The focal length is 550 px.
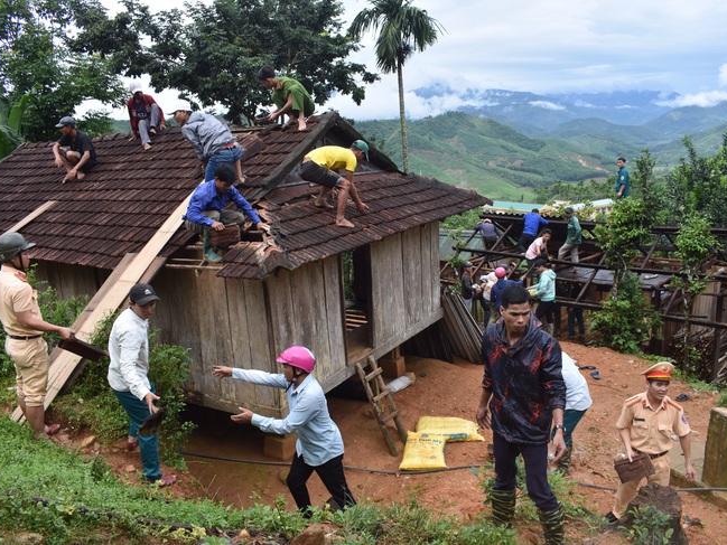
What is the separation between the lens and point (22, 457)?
4.80m

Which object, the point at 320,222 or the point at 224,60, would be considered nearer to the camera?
the point at 320,222

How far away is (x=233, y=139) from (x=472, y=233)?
35.3ft

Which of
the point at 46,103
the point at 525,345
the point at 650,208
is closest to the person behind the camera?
the point at 525,345

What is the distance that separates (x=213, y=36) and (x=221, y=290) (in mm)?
18747

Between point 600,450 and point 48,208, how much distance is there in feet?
31.4

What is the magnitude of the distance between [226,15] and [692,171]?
19.1 meters

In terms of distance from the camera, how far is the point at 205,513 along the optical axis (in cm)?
424

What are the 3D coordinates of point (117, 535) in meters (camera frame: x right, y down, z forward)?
(-1.64, 1.75, 3.70)

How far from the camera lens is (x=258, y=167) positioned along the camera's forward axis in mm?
8070

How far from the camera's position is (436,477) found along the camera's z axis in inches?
279

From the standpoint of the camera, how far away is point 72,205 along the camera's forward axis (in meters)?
9.26

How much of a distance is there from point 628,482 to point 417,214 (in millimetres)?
5331

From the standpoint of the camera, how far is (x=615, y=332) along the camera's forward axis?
1224 centimetres

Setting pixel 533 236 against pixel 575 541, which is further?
pixel 533 236

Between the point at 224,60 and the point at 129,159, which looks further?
the point at 224,60

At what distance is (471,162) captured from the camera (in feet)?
238

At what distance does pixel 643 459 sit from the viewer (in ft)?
15.6

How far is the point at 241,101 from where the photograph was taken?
2292 centimetres

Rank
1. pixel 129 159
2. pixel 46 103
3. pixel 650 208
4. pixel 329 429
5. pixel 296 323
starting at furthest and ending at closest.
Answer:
pixel 46 103, pixel 650 208, pixel 129 159, pixel 296 323, pixel 329 429

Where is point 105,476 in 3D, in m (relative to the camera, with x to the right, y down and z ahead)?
(-2.19, 1.73, 4.71)

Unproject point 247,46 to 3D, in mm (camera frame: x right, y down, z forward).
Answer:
(-4859, -9452, 23043)

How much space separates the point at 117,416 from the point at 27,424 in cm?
87
